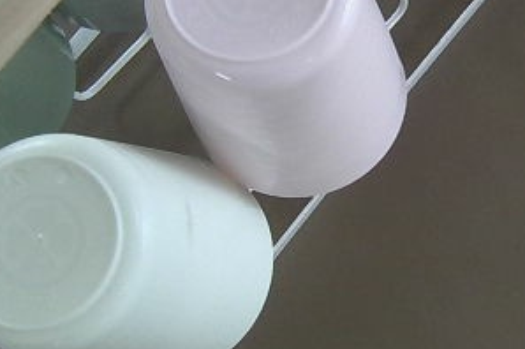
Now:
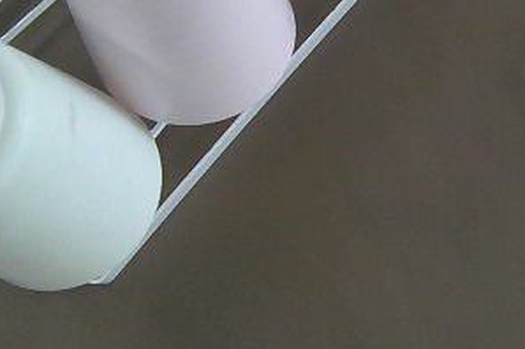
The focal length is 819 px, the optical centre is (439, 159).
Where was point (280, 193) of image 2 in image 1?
[385, 240]
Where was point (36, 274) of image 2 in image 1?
out of view
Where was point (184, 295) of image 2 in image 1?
[289, 348]
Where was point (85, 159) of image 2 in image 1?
[203, 262]
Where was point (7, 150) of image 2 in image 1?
[128, 273]
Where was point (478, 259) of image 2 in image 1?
out of view
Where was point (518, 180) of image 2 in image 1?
out of view
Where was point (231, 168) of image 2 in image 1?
[333, 214]
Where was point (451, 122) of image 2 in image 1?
out of view
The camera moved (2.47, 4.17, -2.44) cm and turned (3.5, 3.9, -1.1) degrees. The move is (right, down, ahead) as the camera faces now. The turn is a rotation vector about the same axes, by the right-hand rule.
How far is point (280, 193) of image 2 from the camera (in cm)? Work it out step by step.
Same point in image 1: (385, 240)
Lens distortion: small
Corrected for the turn = (385, 240) rotated by (-3.5, -3.9, 1.1) degrees = (326, 290)
Disparity in y = 290 - 193 = 97 px
Pixels from centre = 290 - 159 = 131 px
Depth = (focal length * move down - pixels from centre * move ahead) / disparity = (819 * 4.17 - 131 * (-2.44)) / 97 = (3415.23 - (-319.64)) / 97 = 3734.87 / 97 = 38.5 cm
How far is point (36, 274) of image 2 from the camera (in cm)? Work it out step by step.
Same point in image 1: out of view, so can't triangulate
Estimated depth ≈ 27.0 cm
